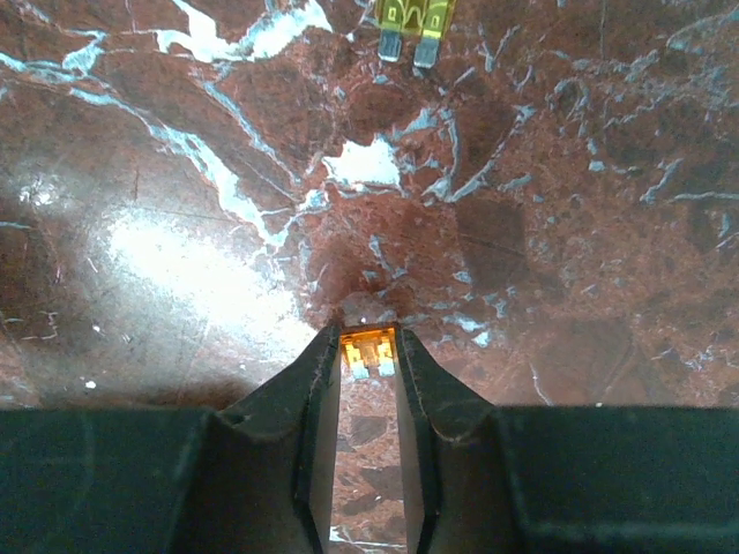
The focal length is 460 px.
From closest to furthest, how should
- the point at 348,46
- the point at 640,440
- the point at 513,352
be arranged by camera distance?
the point at 640,440 < the point at 348,46 < the point at 513,352

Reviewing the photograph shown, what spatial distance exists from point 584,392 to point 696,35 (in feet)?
0.38

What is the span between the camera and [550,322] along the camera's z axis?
0.15 m

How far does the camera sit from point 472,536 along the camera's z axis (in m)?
0.04

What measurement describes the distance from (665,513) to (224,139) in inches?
4.77

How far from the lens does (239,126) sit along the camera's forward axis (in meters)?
0.12

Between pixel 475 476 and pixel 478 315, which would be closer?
pixel 475 476

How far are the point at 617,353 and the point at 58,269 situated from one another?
185 mm

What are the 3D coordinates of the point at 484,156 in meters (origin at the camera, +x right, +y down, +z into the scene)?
(0.031, -0.034, 0.125)

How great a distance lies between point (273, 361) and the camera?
155mm

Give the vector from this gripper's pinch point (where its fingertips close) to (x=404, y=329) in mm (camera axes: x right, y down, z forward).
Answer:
(16, -3, -6)

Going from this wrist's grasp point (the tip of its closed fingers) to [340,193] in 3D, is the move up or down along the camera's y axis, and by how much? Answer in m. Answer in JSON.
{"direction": "up", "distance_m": 0.043}

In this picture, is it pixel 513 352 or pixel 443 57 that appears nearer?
pixel 443 57

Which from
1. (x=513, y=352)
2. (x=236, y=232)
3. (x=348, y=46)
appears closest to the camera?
(x=348, y=46)

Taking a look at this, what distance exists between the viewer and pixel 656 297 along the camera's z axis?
14.7 centimetres

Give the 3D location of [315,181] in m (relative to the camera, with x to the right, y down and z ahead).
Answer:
(-0.016, -0.028, 0.127)

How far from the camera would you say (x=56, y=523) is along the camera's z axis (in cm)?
2.8

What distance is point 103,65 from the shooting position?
11.2cm

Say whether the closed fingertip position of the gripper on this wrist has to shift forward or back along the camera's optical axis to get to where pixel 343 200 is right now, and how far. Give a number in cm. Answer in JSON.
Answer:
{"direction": "back", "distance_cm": 1.9}

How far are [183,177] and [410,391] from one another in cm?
8.6

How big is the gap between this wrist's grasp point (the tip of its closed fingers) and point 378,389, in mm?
25

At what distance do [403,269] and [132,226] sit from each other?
0.266 ft

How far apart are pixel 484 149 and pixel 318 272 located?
0.198ft

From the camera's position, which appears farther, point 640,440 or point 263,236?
point 263,236

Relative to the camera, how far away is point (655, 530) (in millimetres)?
28

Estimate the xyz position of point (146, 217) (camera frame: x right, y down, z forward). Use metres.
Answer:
(-0.065, -0.018, 0.130)

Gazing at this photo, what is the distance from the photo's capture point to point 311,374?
3.93 inches
